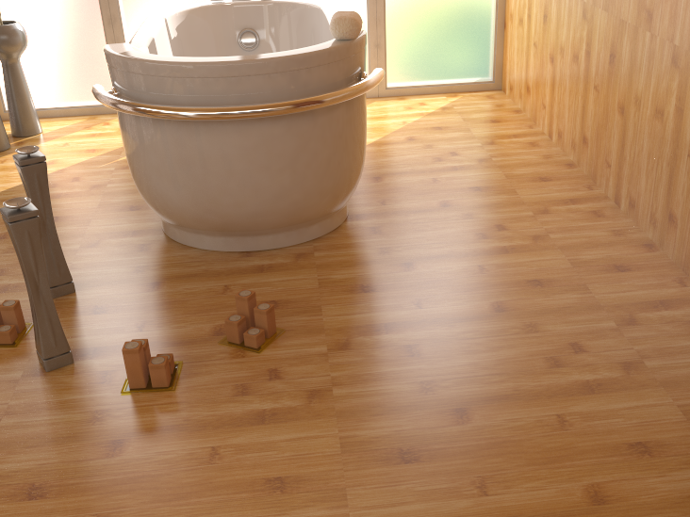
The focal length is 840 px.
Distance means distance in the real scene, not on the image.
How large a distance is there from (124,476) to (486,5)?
11.5ft

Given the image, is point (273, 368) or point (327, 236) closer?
point (273, 368)

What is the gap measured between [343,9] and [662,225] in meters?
2.36

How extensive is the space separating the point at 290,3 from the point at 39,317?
7.64 feet

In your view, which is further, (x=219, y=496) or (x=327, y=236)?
(x=327, y=236)

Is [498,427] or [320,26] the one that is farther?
[320,26]

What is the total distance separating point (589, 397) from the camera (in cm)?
207

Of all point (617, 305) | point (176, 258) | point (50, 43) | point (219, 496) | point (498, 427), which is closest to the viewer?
point (219, 496)

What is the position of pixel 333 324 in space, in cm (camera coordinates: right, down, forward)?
(-3, 19, 245)

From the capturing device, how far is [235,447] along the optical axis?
1954mm

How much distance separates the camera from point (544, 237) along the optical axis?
293 centimetres

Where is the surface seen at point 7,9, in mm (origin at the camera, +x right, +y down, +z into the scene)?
(-1723, -1267, 4368)

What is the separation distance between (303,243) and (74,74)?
2.22 metres

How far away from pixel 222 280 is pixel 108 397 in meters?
0.68

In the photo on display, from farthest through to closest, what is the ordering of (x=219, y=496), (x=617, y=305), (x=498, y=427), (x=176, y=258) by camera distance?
(x=176, y=258) > (x=617, y=305) > (x=498, y=427) > (x=219, y=496)

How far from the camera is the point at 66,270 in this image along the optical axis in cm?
267

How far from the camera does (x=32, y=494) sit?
6.03 ft

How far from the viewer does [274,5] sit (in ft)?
13.3

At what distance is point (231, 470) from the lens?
188 centimetres

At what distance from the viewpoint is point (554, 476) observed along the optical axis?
181 centimetres

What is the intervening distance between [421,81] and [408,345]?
2693 mm

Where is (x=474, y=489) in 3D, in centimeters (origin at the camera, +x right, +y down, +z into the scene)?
(28, 50, 179)

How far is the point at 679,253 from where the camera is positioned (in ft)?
8.80
